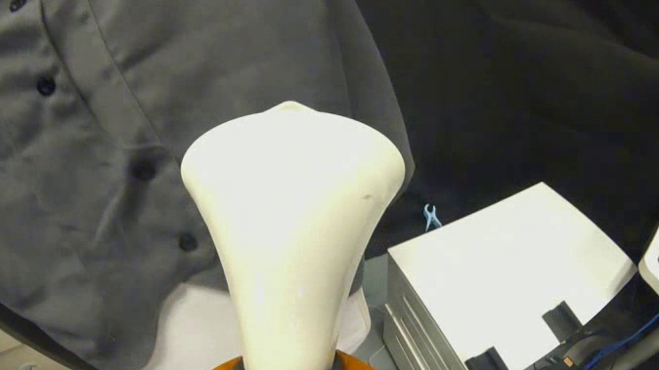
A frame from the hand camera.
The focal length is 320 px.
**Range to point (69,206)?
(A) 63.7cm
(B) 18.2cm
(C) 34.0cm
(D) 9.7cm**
(B)

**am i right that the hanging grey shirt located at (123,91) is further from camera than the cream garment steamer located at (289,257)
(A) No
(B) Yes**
(B)

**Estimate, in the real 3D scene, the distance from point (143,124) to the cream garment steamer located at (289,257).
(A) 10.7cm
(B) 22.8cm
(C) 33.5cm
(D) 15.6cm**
(D)

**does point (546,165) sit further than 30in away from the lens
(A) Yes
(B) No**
(A)

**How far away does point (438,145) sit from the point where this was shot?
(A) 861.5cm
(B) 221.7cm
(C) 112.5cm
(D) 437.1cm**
(C)

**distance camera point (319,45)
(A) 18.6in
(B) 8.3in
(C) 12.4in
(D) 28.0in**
(B)

